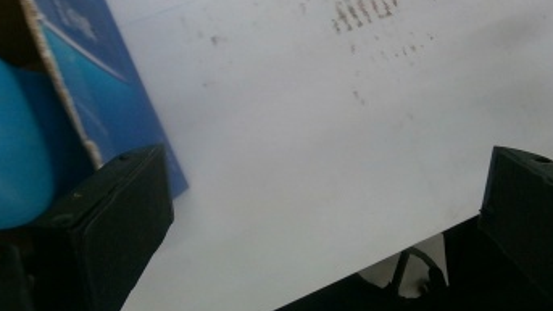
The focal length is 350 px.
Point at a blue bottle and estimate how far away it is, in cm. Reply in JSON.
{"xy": [7, 176], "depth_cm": 14.7}
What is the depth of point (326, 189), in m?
0.335
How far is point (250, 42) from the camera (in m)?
0.324
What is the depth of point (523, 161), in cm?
8.1
